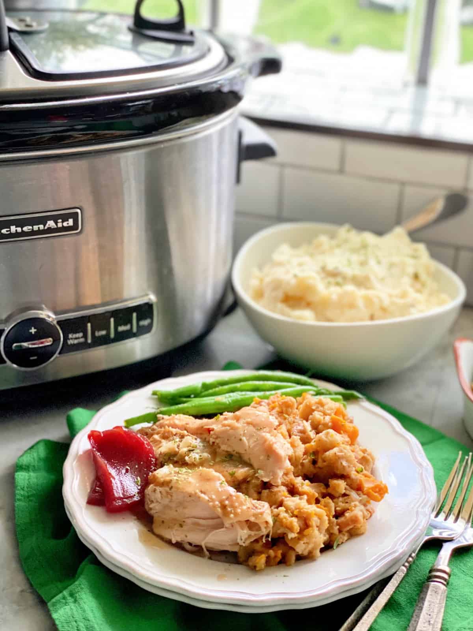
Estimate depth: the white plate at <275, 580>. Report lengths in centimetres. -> 82.2
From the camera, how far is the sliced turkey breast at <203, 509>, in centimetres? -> 83.2
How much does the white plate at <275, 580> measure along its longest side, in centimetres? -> 25.9
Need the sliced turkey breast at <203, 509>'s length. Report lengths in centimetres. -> 9.5
